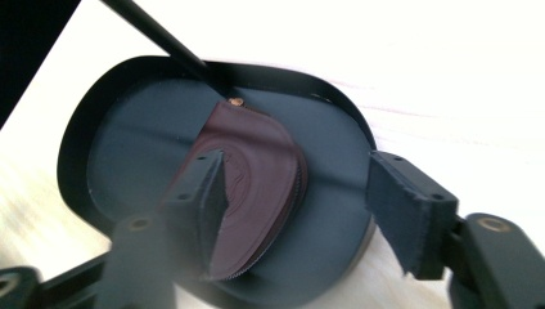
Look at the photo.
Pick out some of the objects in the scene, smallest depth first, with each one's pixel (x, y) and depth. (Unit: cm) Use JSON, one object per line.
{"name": "brown leather pouch", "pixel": [265, 170], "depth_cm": 16.9}
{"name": "dark oval tray", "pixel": [124, 143], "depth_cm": 27.7}

